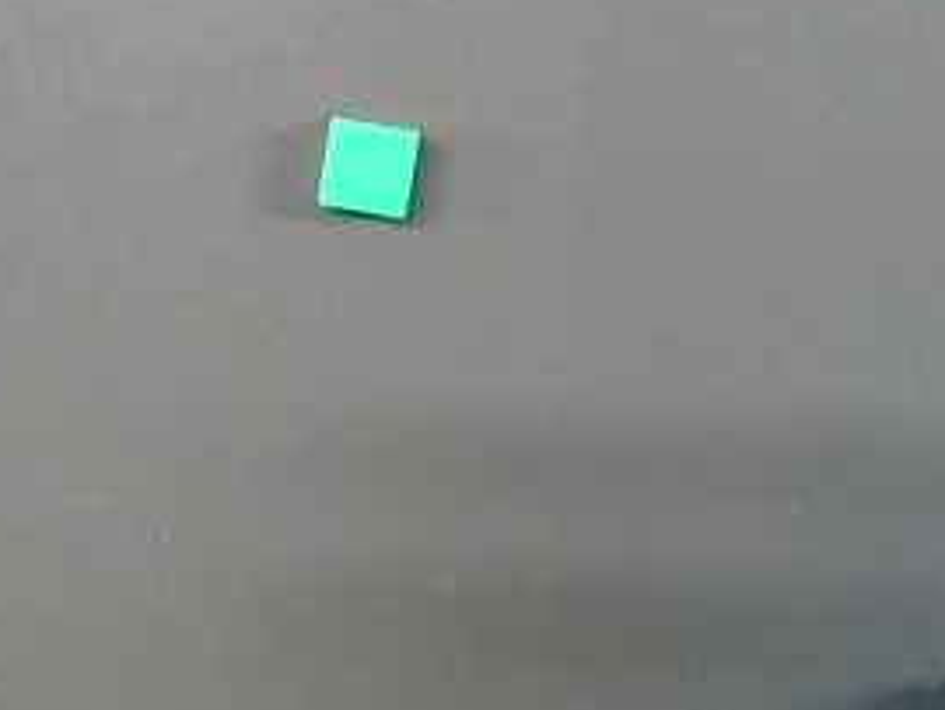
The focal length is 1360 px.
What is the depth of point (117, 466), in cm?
59.4
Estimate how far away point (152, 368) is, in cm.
58.7
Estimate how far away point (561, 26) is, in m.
0.563
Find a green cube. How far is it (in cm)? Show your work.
Position in the image: (369, 166)
Edge pixels: (323, 161), (413, 176)
Size in the image = sqrt((413 - 323)**2 + (176 - 161)**2) = 91 px
Physical size ~ 3.6 cm
Distance = focal length * physical size / size in the image = 1360 * 3.6 / 91 = 53.8 cm
